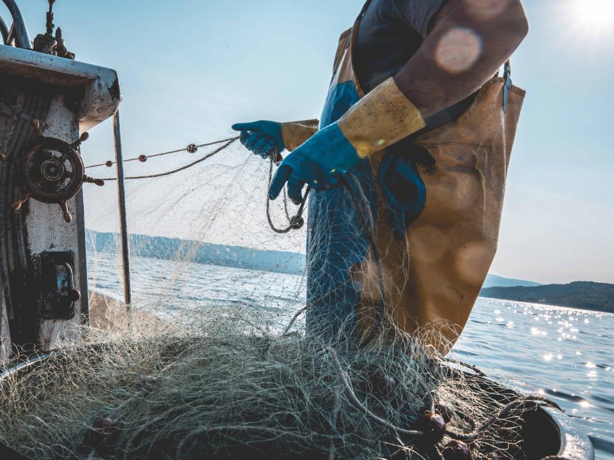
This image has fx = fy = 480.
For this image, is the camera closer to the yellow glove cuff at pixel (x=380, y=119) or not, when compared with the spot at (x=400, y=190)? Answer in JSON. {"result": true}
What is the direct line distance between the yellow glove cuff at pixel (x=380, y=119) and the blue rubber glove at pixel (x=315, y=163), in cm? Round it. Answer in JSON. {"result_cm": 13}
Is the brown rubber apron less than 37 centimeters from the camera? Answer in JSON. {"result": false}
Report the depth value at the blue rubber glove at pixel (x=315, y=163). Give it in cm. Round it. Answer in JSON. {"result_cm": 82}
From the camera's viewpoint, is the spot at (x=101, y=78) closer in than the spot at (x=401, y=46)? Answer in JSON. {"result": false}
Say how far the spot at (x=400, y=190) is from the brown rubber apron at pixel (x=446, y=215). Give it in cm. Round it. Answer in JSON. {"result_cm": 10}
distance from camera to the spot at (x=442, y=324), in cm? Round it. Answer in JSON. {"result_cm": 89}
